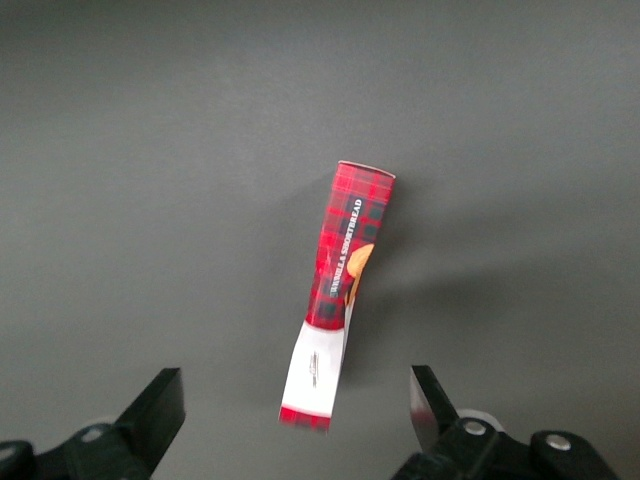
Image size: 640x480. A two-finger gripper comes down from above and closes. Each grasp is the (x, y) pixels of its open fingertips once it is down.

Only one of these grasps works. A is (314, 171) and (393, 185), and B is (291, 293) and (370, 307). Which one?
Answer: B

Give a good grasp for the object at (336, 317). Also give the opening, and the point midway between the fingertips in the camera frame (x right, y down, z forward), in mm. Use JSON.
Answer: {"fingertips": [[299, 287], [366, 304]], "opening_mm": 56, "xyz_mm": [8, 40, 309]}

